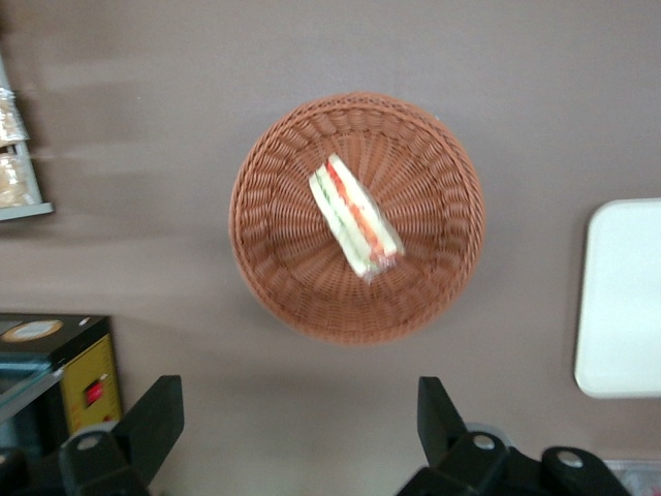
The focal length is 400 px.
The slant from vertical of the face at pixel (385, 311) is 38 degrees.
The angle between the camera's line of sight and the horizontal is 77 degrees.
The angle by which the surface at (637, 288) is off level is 0 degrees.
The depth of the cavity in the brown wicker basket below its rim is 2 in.
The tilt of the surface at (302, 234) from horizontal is 2 degrees.
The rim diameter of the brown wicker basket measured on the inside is 11 in.
